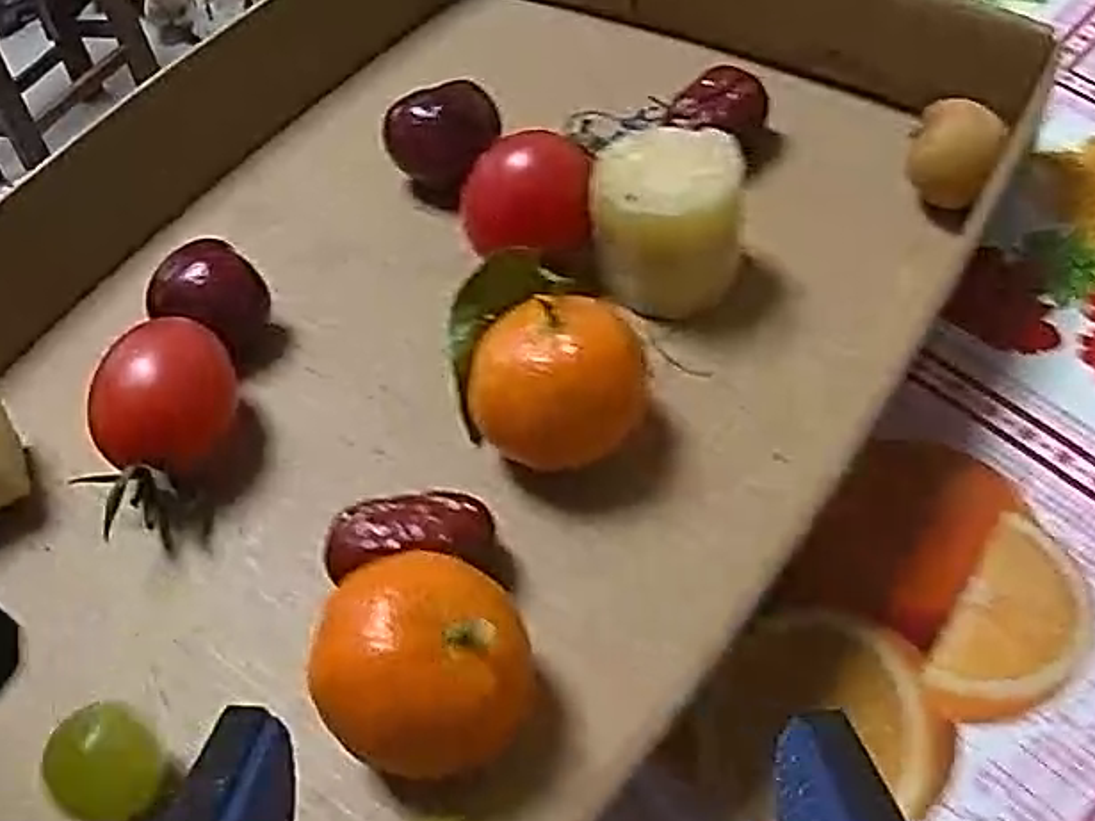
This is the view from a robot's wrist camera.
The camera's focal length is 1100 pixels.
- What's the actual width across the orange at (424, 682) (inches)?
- about 1.4in
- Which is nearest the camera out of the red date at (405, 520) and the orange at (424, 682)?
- the orange
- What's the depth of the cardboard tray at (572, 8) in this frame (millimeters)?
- about 326mm
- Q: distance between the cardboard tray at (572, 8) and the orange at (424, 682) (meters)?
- about 0.241m
